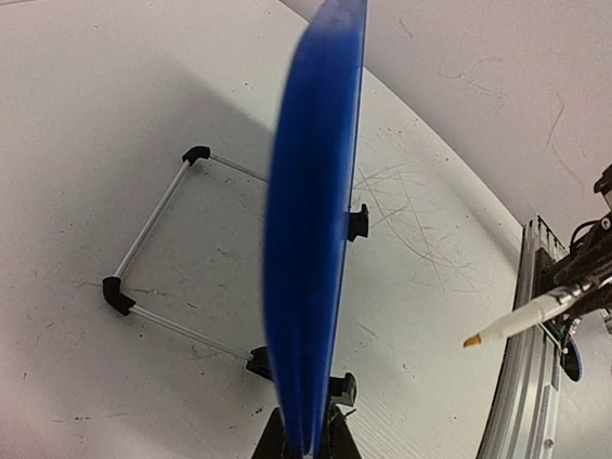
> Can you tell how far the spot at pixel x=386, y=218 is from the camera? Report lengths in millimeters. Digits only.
394
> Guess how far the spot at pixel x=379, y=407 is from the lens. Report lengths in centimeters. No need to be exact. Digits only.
25
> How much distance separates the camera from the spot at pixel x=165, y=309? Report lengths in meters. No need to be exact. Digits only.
0.22
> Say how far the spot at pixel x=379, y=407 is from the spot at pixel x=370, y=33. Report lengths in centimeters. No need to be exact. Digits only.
69
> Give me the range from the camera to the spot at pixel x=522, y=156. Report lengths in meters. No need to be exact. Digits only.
0.61
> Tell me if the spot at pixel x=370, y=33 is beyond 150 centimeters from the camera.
no
